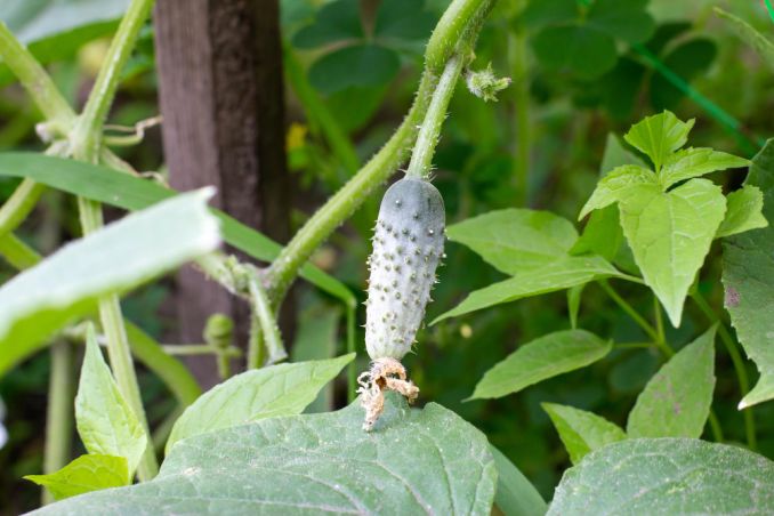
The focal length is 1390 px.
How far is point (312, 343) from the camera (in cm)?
84.6
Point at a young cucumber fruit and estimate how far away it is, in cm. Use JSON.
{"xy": [402, 266], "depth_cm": 50.5}
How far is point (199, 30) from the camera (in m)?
0.728
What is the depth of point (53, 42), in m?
0.791
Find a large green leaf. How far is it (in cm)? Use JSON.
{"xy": [537, 283], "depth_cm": 52.7}
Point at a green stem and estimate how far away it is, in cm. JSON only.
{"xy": [348, 196], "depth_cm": 61.0}
